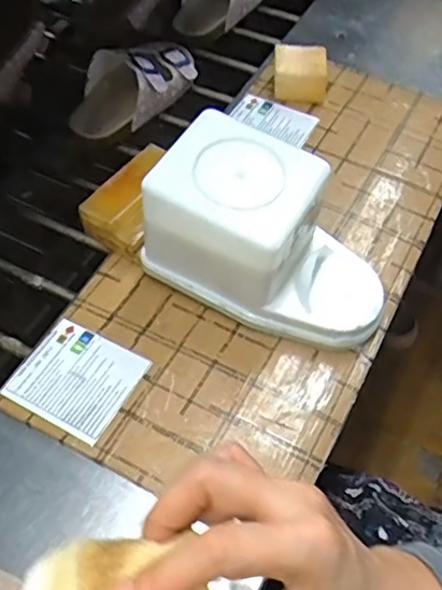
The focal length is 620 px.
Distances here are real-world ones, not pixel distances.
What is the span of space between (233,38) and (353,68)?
0.197 metres

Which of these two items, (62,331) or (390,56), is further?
(390,56)

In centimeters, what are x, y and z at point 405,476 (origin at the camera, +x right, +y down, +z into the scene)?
(36.8, 36.1, 121.3)

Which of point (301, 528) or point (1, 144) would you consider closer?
point (301, 528)

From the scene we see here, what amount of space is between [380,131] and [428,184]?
8.2 cm

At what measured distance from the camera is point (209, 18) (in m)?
0.813

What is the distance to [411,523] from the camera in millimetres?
508

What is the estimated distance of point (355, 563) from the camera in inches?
9.30

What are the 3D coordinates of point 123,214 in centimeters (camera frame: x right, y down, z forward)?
(-8.0, -6.6, 51.2)

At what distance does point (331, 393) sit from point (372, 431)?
858 millimetres

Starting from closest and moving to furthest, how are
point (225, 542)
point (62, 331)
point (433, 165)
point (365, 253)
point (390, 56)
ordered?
point (225, 542) → point (62, 331) → point (365, 253) → point (433, 165) → point (390, 56)

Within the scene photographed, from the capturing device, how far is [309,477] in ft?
1.393

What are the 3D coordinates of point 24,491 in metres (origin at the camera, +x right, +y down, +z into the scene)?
(-0.134, 0.134, 0.427)

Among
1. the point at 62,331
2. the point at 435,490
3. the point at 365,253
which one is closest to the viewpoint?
the point at 62,331

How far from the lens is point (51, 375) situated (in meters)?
0.469

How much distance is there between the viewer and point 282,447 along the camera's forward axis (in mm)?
435

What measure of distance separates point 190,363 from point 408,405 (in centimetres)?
91.8

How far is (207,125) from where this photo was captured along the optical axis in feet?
1.488

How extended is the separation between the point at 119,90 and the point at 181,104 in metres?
0.077

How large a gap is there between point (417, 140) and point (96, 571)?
529 millimetres

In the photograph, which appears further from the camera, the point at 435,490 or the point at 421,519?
the point at 435,490

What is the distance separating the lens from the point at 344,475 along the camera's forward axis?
0.581 m

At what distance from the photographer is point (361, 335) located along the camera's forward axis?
46.3cm
